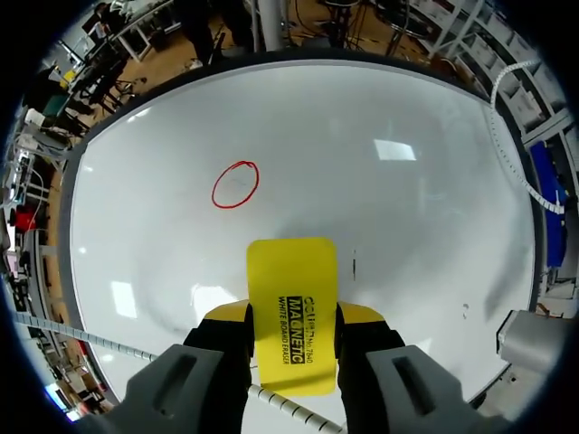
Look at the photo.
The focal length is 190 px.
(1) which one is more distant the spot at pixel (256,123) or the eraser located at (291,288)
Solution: the spot at pixel (256,123)
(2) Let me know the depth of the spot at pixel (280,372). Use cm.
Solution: 8.1 centimeters
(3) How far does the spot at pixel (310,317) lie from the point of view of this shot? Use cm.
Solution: 8.7 centimeters
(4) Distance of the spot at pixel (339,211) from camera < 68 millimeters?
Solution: no
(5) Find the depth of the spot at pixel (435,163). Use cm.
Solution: 15.4 centimeters
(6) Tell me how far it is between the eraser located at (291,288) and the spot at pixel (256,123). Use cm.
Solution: 15.0 centimeters
